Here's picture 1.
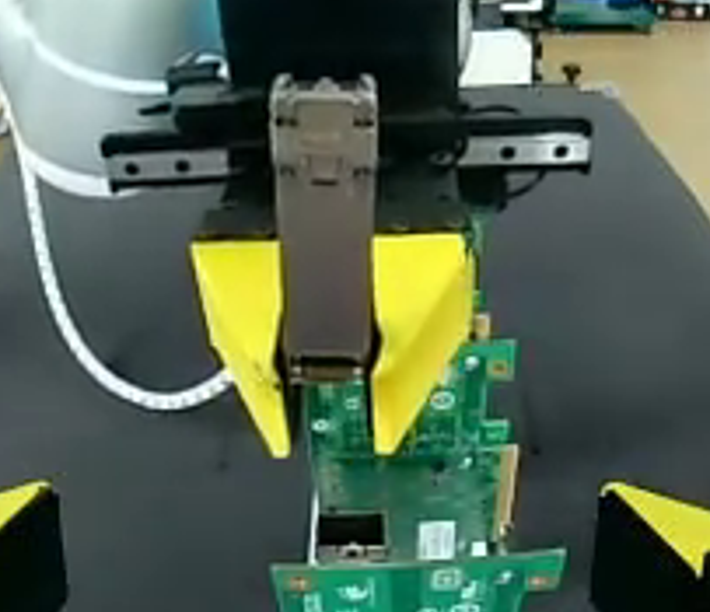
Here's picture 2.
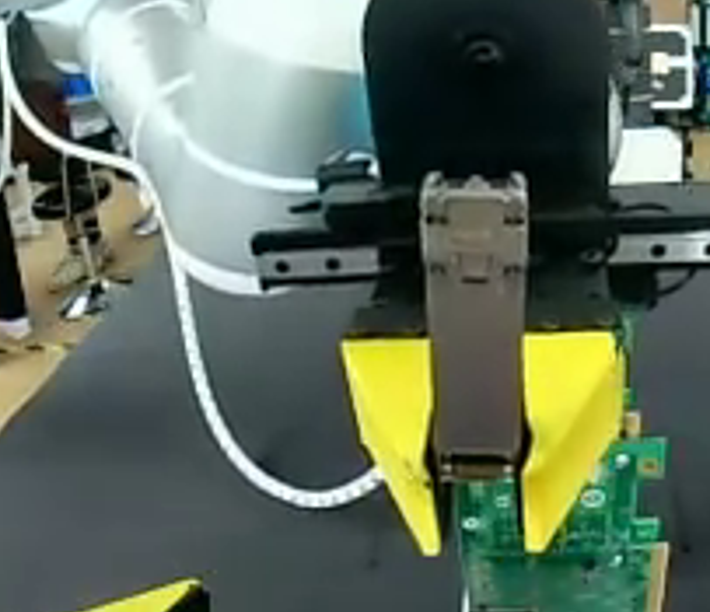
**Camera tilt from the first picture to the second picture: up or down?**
up

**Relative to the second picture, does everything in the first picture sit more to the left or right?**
left

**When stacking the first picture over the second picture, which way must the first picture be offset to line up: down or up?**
down

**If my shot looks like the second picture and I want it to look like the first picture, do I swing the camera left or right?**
right

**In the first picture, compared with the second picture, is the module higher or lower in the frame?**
higher

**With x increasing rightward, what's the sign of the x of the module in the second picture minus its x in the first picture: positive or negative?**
positive

